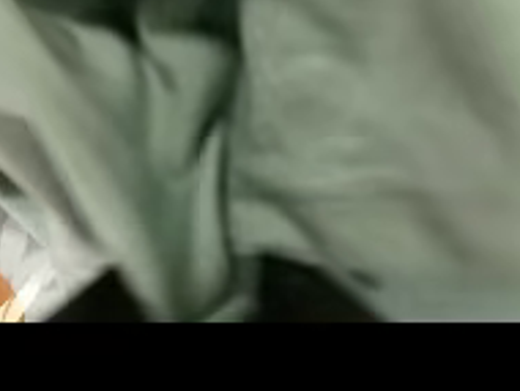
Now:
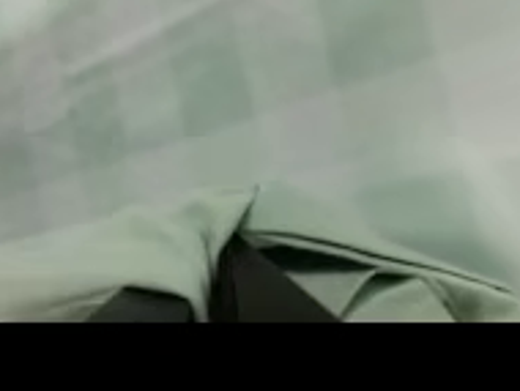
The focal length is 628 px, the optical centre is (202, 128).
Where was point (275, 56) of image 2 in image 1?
out of view
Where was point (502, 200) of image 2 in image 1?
out of view
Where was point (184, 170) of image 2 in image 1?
out of view
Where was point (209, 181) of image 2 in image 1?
out of view
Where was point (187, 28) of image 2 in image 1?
out of view
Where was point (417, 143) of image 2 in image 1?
out of view
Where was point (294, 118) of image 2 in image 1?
out of view
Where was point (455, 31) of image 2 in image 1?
out of view
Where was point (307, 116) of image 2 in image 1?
out of view
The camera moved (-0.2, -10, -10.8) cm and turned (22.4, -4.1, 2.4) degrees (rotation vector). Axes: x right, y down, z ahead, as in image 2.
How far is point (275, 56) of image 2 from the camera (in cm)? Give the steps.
Match in image 1: out of view, so can't triangulate
Estimated depth ≈ 25.7 cm
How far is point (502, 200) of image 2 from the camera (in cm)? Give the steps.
Match in image 1: out of view, so can't triangulate
Estimated depth ≈ 20.8 cm
